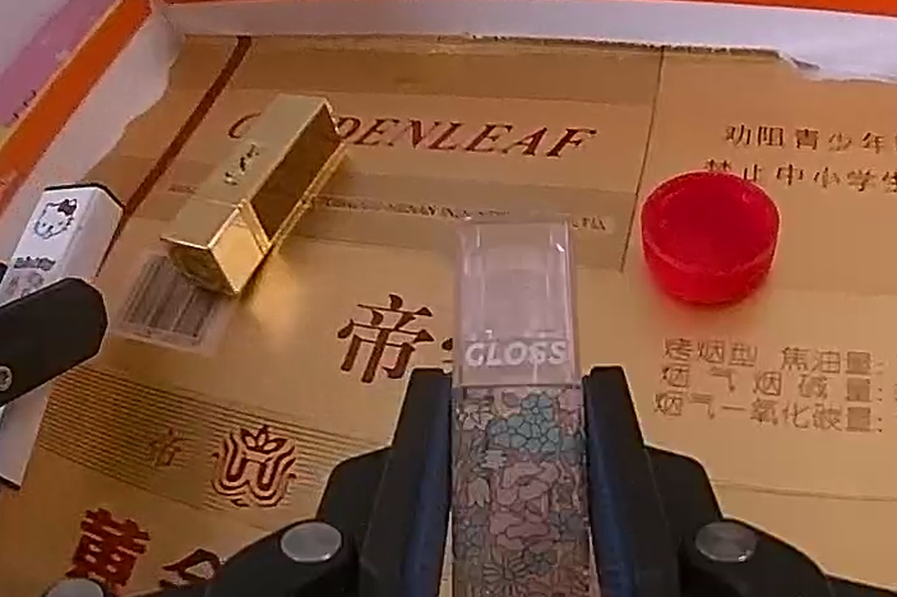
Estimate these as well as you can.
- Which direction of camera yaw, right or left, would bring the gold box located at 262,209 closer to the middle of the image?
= left
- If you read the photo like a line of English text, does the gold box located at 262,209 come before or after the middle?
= before
